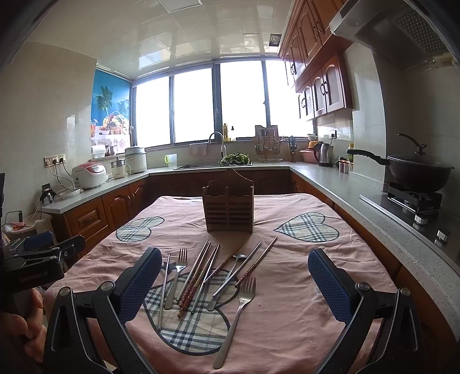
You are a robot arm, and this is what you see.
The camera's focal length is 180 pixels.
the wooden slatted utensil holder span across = 146mm
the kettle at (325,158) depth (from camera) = 1484mm
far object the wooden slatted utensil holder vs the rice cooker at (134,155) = the rice cooker
